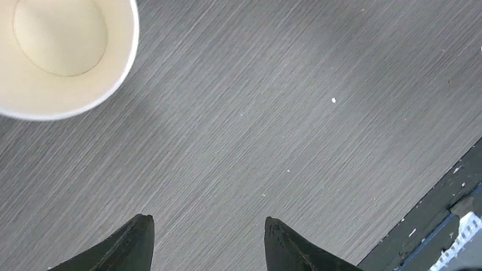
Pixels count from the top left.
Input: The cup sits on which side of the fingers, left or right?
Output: left
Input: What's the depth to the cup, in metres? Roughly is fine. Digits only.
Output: 0.23
